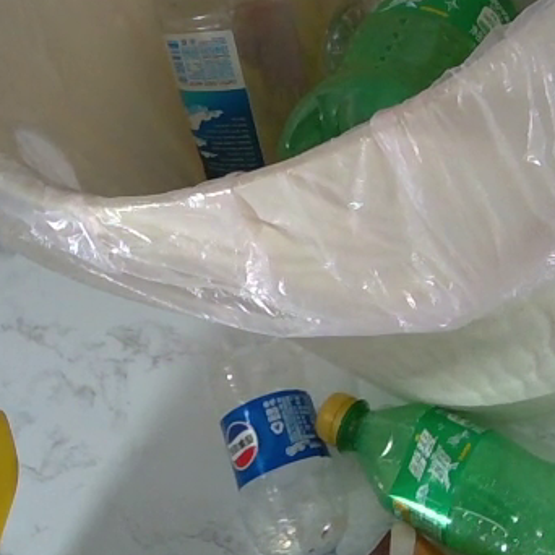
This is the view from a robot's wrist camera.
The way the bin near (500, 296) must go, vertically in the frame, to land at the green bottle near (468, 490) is down.
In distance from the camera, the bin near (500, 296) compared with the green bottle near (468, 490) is closer.
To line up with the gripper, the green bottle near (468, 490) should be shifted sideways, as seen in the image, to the left.
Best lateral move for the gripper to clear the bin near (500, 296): left.
